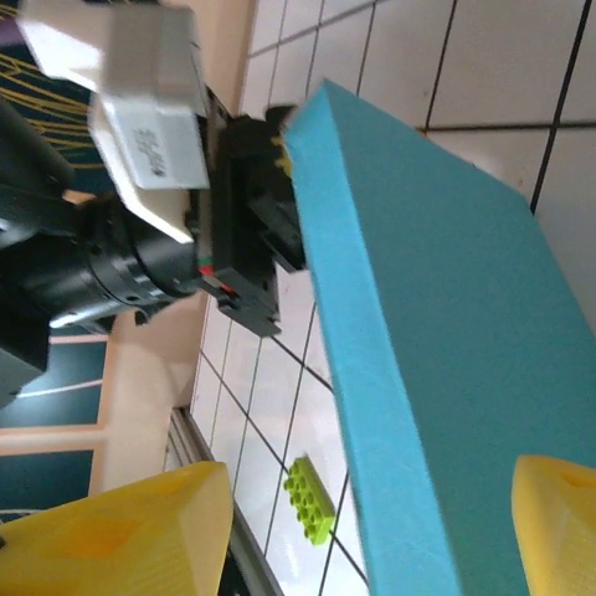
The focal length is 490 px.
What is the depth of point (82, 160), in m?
0.653
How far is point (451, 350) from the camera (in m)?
0.134
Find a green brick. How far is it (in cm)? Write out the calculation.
Position in the image: (313, 498)
Edge pixels: (293, 461), (328, 542)
Span in the image = √((328 - 293)² + (542 - 461)²) = 88 px
Physical span ≈ 6.9 cm
Depth = focal length · physical span / span in the image = 490 · 6.9 / 88 = 38.4 cm
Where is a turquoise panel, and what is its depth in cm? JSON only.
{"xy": [460, 335], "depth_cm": 14.1}
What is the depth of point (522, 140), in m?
0.251
